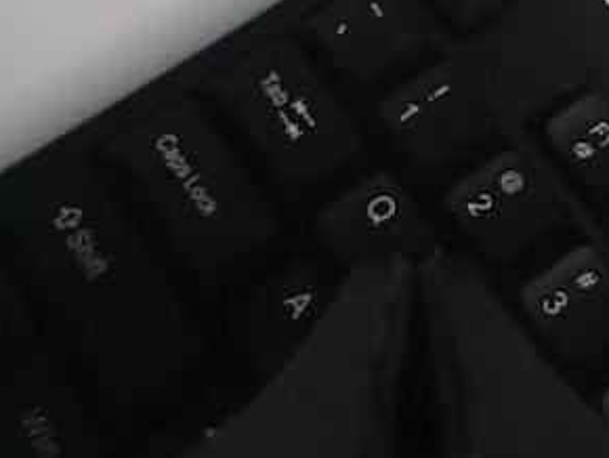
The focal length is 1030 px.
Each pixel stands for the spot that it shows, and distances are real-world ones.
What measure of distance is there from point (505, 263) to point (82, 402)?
0.217 feet

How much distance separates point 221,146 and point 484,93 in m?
0.04

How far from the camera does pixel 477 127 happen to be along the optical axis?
167mm

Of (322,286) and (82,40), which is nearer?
(322,286)

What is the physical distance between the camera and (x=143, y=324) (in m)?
0.16

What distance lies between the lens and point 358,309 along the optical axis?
10.1 centimetres

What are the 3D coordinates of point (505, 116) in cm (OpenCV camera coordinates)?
(3.3, -1.8, 16.9)

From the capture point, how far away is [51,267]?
0.17 m

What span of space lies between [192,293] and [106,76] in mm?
52

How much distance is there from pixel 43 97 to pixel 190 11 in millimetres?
31

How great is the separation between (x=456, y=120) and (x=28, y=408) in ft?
0.26

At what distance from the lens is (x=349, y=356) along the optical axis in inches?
3.61

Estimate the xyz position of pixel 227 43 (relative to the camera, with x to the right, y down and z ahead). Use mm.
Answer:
(-13, -32, 178)

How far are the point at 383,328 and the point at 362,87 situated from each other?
0.08 metres

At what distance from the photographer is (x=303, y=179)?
16.6cm

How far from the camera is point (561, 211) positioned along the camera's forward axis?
163mm

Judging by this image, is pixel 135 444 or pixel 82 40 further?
pixel 82 40

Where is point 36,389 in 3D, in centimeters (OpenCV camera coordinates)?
(-3.9, 2.3, 16.1)

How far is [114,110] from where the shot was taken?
0.578ft

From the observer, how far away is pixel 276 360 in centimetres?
15.9
